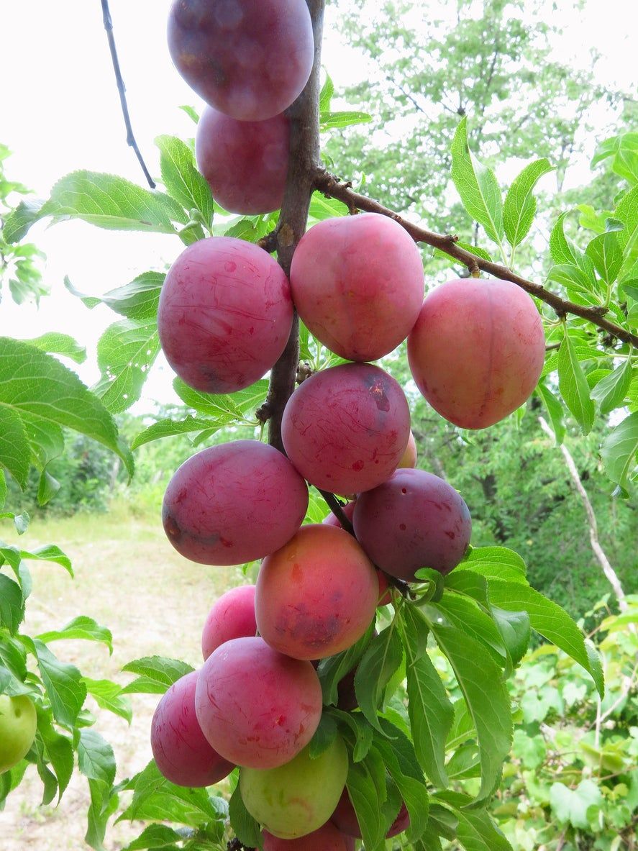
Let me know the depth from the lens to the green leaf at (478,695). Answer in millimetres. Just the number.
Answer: 283
